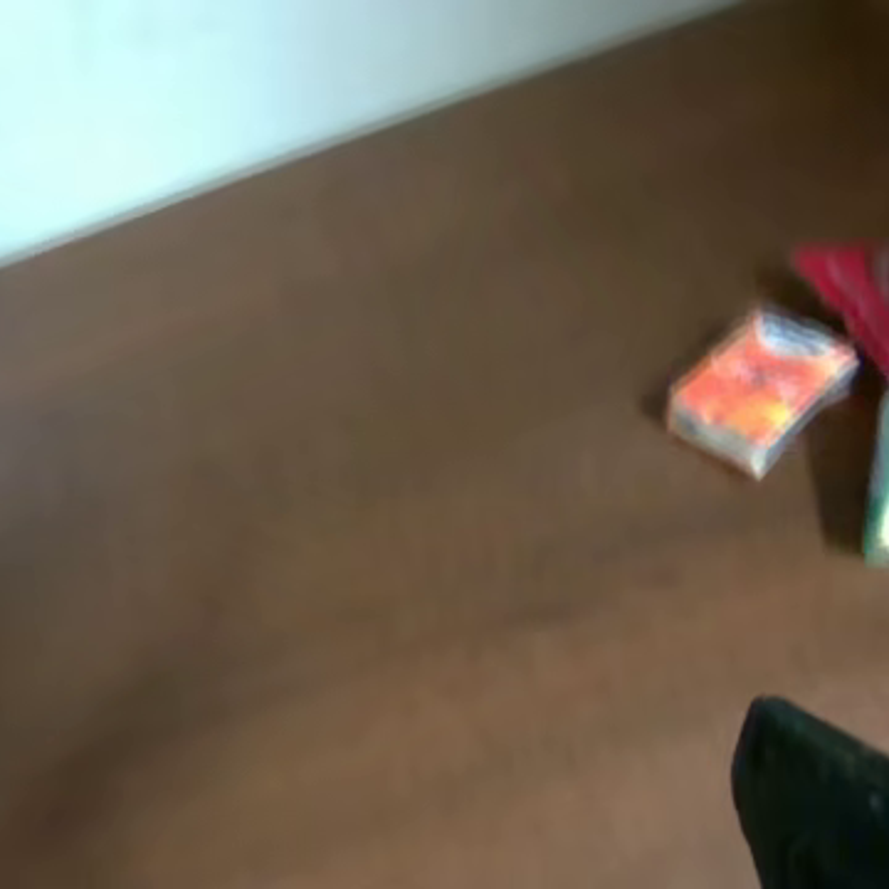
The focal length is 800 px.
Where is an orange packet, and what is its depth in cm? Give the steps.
Location: (761, 391)
Endpoints: (699, 449), (821, 326)
Size in the image = sqrt((821 - 699)^2 + (449 - 326)^2) = 173 px
True size ≈ 8.6 cm
Distance from the camera = focal length * true size / size in the image = 800 * 8.6 / 173 = 39.8 cm
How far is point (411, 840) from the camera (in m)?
0.318
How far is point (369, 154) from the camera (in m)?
0.610
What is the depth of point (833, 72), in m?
0.563
